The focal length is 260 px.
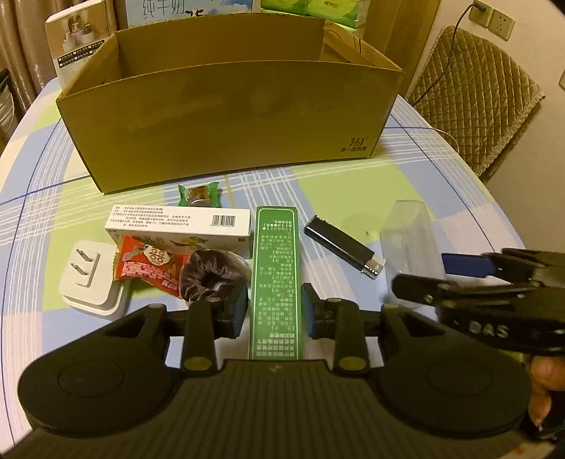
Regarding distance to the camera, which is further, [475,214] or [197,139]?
[475,214]

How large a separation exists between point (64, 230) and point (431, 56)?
1.088 m

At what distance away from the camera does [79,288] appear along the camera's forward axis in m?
0.166

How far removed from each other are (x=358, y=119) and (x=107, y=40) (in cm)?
35.1

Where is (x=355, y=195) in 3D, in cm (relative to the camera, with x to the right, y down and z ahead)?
(9.1, -3.3, 29.0)

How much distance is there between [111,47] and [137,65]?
0.231ft

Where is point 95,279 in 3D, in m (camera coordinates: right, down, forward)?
(-0.145, 0.044, 0.173)

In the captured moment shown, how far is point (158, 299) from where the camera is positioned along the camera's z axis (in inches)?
7.91

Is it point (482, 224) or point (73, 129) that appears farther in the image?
point (482, 224)

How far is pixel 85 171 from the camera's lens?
274 mm

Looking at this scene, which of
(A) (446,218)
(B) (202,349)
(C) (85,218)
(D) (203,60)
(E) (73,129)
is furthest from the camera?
(D) (203,60)

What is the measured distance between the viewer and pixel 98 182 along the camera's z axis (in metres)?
0.240

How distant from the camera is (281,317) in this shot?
0.472 feet

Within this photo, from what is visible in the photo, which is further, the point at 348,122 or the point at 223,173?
the point at 223,173

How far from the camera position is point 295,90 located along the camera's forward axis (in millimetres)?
217

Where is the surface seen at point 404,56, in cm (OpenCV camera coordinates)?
(49.4, -64.2, 76.9)

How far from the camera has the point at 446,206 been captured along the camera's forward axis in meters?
0.296

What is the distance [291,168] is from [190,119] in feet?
0.436

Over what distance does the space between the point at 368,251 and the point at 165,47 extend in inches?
15.49

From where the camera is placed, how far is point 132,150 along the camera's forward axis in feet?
0.729

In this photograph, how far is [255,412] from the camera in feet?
0.146

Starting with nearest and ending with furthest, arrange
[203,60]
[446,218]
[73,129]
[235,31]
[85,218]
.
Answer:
[73,129] < [85,218] < [446,218] < [235,31] < [203,60]

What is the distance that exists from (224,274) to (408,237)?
149mm
